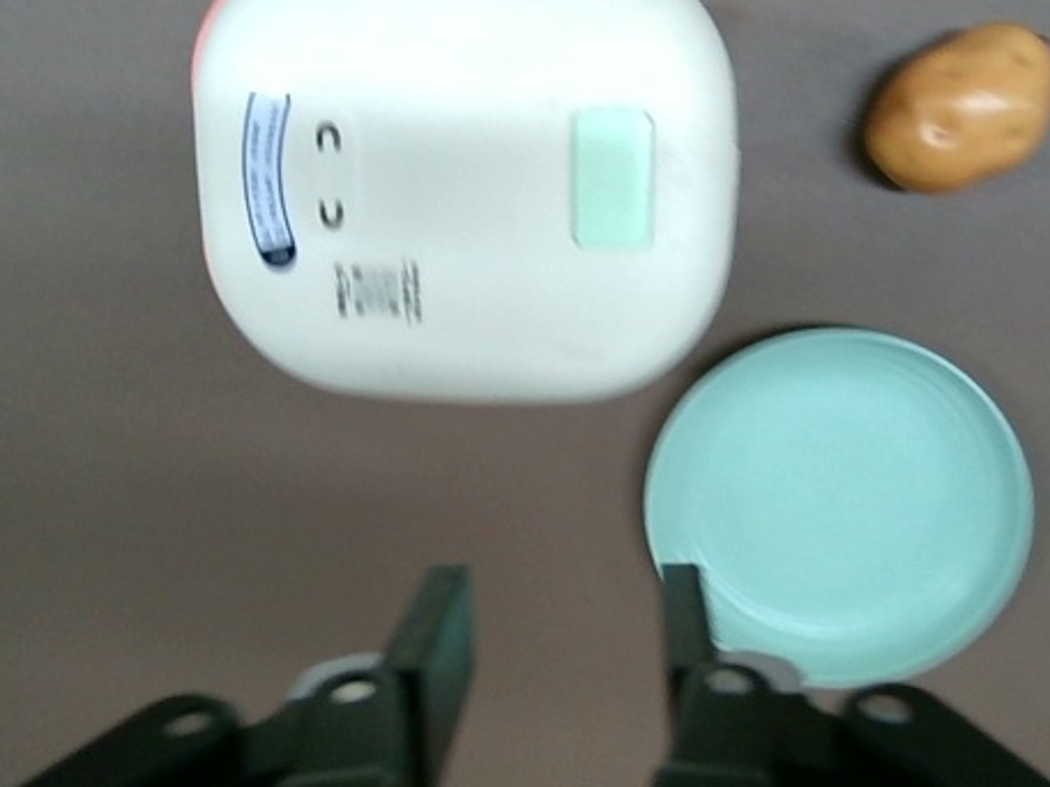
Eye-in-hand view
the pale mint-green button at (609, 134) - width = 2.6 cm
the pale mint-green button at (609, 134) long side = 4.5 cm
